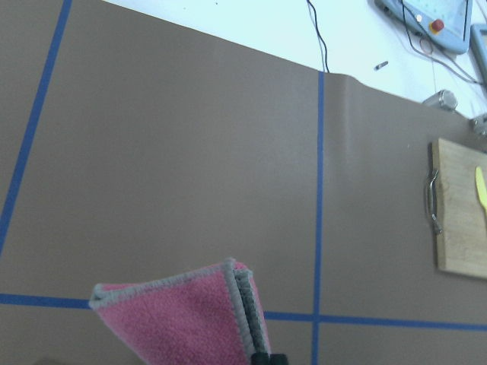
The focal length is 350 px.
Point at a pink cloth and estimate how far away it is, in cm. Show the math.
Location: (196, 317)
Edges: (116, 335), (261, 307)
Span in the image = √((261 - 116)² + (335 - 307)²) = 148 px
Physical span ≈ 7.0 cm
Distance = focal length × physical span / span in the image = 350 × 7.0 / 148 = 16.6 cm
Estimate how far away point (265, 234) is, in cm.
51.2
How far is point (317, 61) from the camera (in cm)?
75.6
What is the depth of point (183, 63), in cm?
53.5
